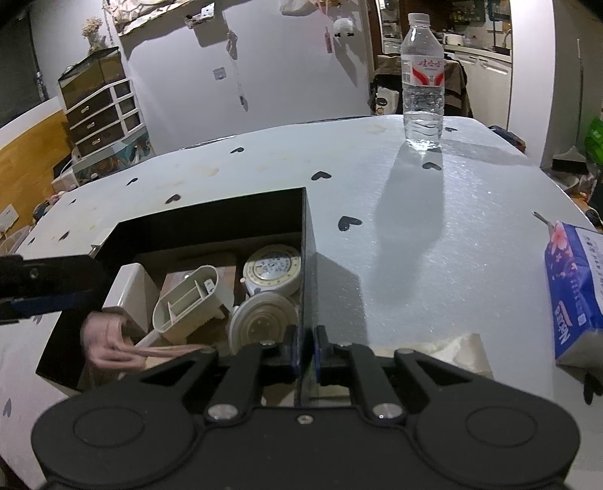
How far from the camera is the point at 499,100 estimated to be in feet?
4.54

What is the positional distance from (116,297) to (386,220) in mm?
263

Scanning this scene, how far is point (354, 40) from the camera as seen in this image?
0.90 m

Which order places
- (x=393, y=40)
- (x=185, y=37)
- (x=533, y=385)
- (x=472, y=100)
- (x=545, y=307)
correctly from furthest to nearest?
1. (x=393, y=40)
2. (x=472, y=100)
3. (x=185, y=37)
4. (x=545, y=307)
5. (x=533, y=385)

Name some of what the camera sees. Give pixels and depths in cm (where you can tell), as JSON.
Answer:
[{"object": "water bottle", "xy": [422, 79]}, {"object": "beige plastic holder", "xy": [189, 302]}, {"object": "blue tissue pack", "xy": [573, 298]}, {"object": "folded cloth", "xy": [445, 351], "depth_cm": 16.2}, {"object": "black open box", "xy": [211, 215], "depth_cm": 23.4}]

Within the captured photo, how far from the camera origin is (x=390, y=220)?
0.912ft

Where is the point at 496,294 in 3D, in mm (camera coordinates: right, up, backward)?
(156, -28, -193)

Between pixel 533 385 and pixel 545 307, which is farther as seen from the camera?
pixel 545 307

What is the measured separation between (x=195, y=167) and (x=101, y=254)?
32.0cm

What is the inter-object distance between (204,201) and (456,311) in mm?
340

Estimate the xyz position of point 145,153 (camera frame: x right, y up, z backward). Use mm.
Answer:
(-816, 537, -1167)

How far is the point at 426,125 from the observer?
0.37 meters

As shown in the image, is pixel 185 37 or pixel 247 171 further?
pixel 185 37

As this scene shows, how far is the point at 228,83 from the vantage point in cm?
105.5

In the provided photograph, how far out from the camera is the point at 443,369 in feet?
0.23

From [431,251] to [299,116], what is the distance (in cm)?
114.6

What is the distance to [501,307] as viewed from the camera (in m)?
0.18

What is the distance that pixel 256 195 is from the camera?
221mm
